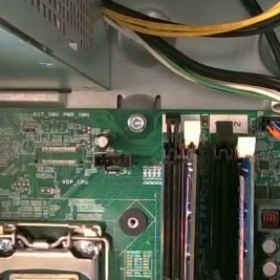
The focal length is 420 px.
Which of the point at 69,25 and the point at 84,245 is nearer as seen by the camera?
the point at 69,25

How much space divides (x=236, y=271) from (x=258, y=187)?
0.035 meters

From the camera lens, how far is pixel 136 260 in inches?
7.17

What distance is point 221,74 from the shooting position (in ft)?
0.576

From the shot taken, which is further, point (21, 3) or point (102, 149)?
point (102, 149)

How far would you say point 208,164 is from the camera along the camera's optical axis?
165mm

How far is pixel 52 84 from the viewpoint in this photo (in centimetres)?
17.2

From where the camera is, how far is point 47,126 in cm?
18.6

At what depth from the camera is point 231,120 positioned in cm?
17.3

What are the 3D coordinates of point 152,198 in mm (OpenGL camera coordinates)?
(6, -25, -181)

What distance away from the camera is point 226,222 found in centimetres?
16.3

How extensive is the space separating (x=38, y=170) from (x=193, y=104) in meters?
0.075

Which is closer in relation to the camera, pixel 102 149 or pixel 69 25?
pixel 69 25

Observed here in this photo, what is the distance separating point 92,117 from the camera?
184 mm

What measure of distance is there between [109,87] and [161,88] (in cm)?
2.4

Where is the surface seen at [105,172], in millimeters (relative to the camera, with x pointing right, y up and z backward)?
(-15, -14, -183)

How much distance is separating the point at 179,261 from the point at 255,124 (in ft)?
0.218

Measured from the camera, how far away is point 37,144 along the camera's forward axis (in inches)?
7.32

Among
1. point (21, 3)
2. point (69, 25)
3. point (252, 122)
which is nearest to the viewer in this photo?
point (21, 3)

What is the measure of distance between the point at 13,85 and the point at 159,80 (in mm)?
64

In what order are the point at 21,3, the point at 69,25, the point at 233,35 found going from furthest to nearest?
the point at 233,35 → the point at 69,25 → the point at 21,3

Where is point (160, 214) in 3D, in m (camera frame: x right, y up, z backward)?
(0.009, -0.032, -0.179)
